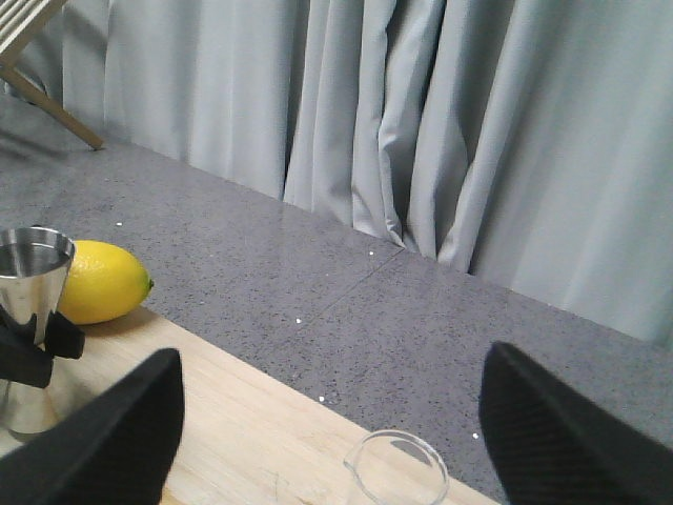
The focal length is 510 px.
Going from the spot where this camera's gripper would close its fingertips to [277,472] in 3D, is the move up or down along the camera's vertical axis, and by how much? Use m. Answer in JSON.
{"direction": "down", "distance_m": 0.109}

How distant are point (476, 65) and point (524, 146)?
106mm

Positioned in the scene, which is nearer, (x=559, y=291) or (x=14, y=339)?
(x=14, y=339)

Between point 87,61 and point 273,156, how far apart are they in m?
0.386

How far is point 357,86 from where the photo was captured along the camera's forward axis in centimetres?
64.9

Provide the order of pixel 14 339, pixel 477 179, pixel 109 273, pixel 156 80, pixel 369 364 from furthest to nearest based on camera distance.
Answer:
pixel 156 80, pixel 477 179, pixel 369 364, pixel 109 273, pixel 14 339

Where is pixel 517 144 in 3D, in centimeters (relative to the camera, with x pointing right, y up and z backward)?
(20.2, 11.0, -59.0)

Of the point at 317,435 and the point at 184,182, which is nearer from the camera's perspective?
the point at 317,435

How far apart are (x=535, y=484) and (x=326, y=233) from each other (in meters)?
0.591

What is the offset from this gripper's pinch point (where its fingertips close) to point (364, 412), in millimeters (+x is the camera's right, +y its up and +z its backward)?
(18, -100, -278)

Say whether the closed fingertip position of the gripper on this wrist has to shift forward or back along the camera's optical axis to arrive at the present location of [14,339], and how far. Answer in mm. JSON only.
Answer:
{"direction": "forward", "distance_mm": 163}

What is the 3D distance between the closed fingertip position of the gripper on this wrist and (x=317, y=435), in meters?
0.248

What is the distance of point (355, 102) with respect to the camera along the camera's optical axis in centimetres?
65.9

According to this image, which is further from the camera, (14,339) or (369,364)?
(369,364)

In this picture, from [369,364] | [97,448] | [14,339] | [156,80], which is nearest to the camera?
[97,448]

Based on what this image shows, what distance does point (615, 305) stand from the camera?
56.3 centimetres

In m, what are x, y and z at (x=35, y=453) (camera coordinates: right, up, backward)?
(-0.043, -0.030, -0.073)

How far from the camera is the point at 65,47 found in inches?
34.45

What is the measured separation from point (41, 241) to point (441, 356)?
0.336 metres

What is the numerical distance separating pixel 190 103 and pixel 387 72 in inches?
14.40

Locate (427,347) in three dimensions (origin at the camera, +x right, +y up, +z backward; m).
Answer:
(0.082, -0.100, -0.484)

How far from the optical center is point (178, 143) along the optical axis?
2.750ft

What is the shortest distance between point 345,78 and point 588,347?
1.348 ft

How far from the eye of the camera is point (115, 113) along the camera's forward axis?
0.874 m

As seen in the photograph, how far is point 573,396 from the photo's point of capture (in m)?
0.090

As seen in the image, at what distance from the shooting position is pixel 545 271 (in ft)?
1.995

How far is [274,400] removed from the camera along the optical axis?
0.368 m
